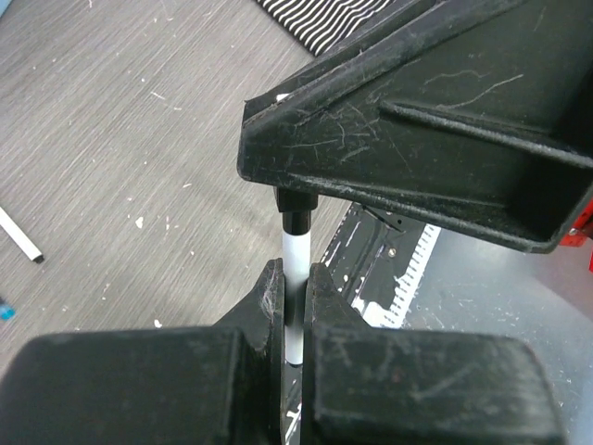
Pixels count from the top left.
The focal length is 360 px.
Between the point at (15,210) and the point at (346,31), the one more in the foreground is the point at (15,210).
Between the point at (128,354) and the point at (270,214), the one more in the foreground is the point at (128,354).
Between the point at (566,332) and the point at (317,121), the one more in the foreground is the point at (317,121).
Relative to the camera, the point at (367,57) sits at a depth of 8cm.
